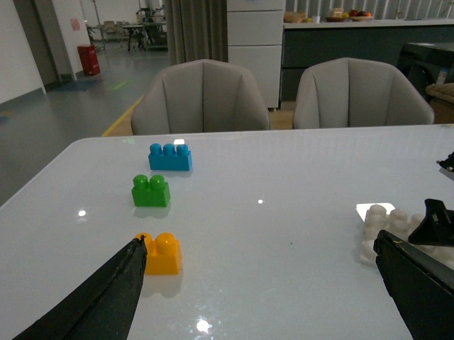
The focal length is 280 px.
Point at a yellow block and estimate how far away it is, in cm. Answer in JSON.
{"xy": [162, 255], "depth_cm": 38.3}
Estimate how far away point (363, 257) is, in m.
0.411
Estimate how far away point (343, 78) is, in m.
0.995
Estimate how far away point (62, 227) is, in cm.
50.8
